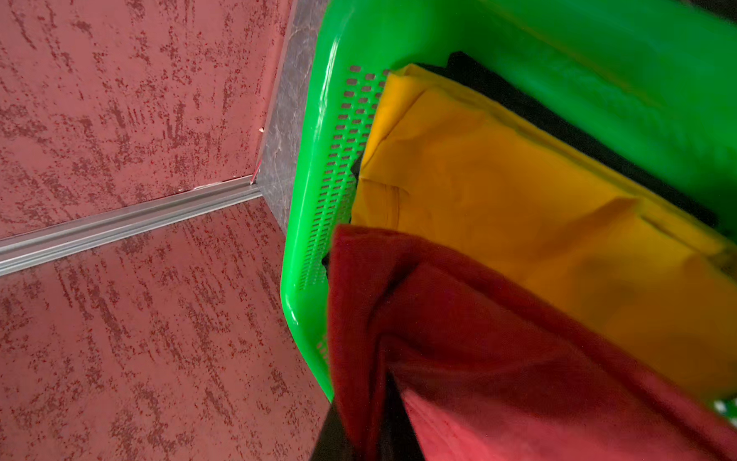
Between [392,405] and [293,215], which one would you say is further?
[293,215]

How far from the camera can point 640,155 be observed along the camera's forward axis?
5.67 inches

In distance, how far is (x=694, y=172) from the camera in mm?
133

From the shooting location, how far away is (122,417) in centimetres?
37.8

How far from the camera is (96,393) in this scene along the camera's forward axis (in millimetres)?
377

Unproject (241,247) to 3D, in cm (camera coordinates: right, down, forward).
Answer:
(-25.8, 3.1, 56.0)

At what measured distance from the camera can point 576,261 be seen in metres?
0.145

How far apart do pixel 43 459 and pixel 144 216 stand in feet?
1.040

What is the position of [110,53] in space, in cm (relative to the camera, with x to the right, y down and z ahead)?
(-26.1, -16.6, 27.6)

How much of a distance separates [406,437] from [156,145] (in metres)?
0.486

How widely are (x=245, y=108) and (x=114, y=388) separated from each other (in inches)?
16.74

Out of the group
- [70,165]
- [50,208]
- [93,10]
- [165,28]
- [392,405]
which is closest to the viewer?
[392,405]

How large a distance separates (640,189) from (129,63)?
0.440m

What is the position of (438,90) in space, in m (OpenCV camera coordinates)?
(0.044, -0.083, 0.178)

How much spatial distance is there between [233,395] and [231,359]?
0.170 feet

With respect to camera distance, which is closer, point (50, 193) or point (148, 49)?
point (148, 49)

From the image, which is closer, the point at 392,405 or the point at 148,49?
the point at 392,405

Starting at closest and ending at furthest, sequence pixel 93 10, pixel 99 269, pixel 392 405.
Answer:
pixel 392 405, pixel 93 10, pixel 99 269

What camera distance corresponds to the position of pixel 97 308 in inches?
16.35

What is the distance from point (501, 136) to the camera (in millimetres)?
160

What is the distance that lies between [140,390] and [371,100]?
19.48 inches

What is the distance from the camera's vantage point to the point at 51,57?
251 millimetres

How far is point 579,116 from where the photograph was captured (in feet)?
0.513
